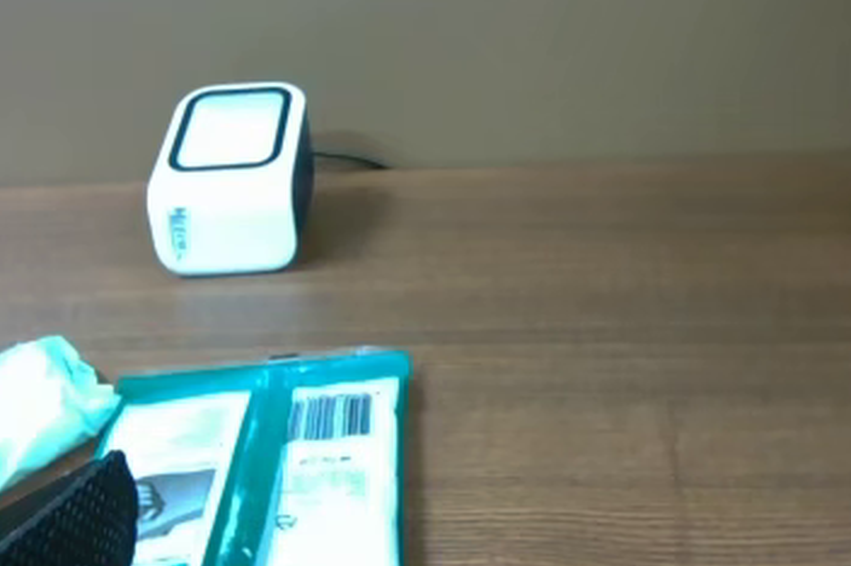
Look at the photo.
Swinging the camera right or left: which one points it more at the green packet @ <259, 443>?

Left.

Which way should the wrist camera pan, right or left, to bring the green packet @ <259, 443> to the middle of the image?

Left.

